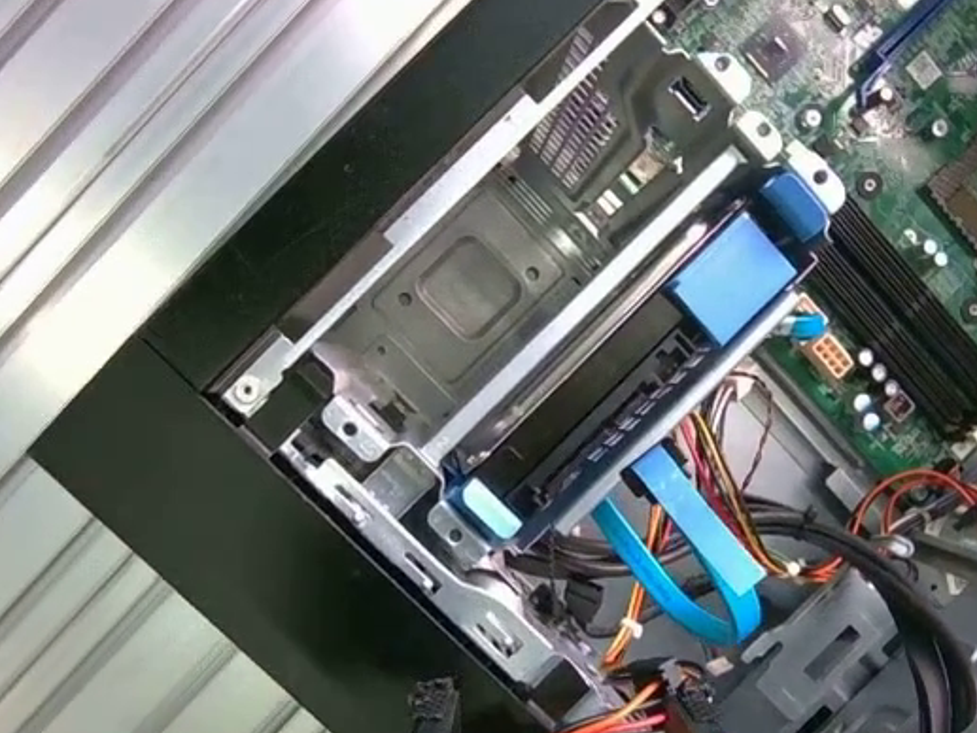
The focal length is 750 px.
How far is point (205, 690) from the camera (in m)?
0.340
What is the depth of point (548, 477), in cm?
19.0
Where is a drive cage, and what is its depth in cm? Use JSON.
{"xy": [458, 299], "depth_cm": 33.4}
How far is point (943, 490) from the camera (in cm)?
34.1
